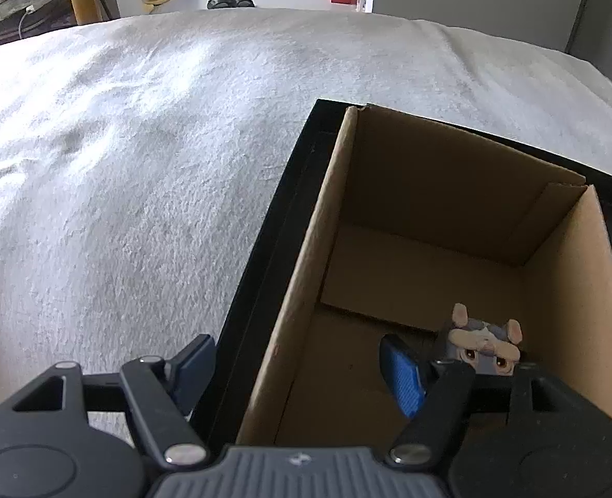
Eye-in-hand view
**Question:** Can you see the open cardboard box? Return a boolean.
**Answer:** true

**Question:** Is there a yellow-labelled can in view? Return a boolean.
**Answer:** false

**Question:** Estimate the distance between the camera and the white fleece blanket at [122, 154]. Roughly is fine.
**Answer:** around 31 cm

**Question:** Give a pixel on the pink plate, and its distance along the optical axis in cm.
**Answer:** not in the image

